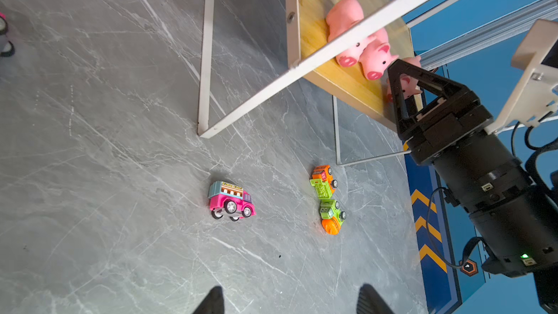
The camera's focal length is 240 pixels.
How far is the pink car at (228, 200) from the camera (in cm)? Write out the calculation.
Actual size ≈ 4.3 cm
Opposite edges: (209, 206), (248, 194)
Apparent size = √((248 − 209)² + (206 − 194)²) = 41 px
Depth = focal length × actual size / apparent size = 240 × 4.3 / 41 = 25.2 cm
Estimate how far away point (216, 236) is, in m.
0.268
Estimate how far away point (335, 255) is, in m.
0.418
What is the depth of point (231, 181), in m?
0.294
